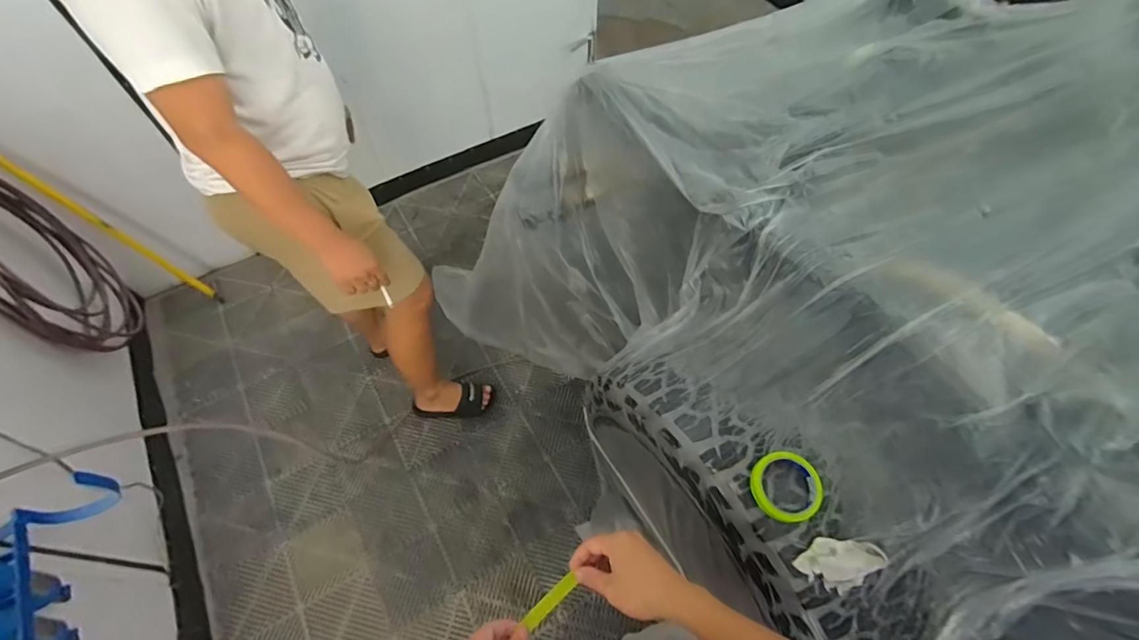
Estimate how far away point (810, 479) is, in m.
0.69
